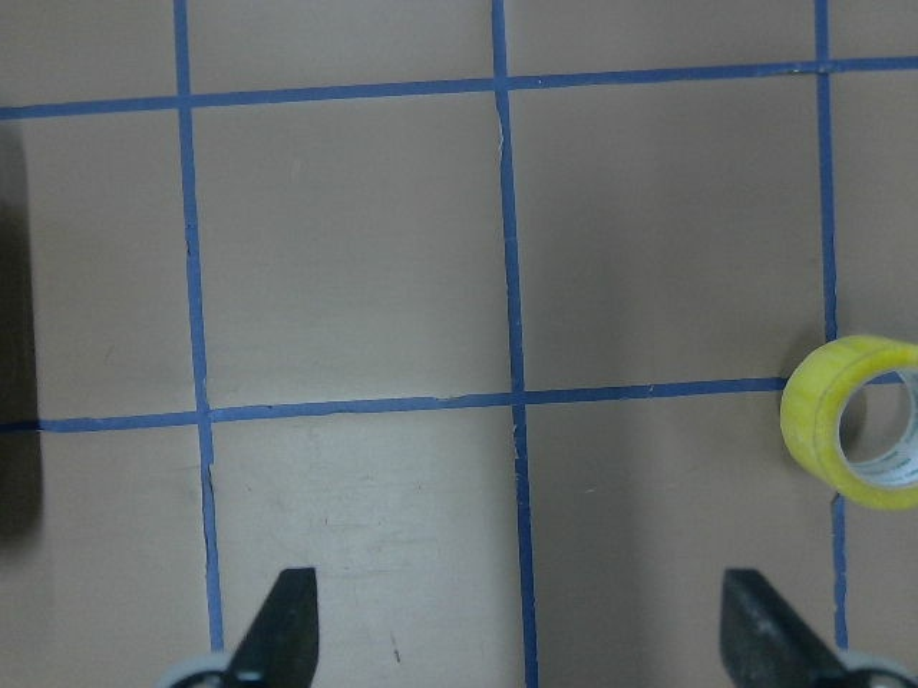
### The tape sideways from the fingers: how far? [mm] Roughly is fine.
Just about 239 mm right.

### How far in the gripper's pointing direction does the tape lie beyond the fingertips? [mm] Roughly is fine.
Still 301 mm.

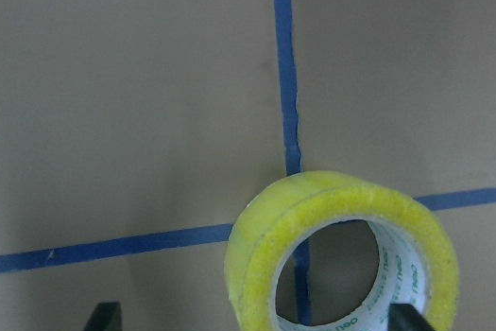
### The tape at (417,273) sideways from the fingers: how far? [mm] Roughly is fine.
Just about 86 mm right.

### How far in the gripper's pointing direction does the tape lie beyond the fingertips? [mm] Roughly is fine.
Still 54 mm.

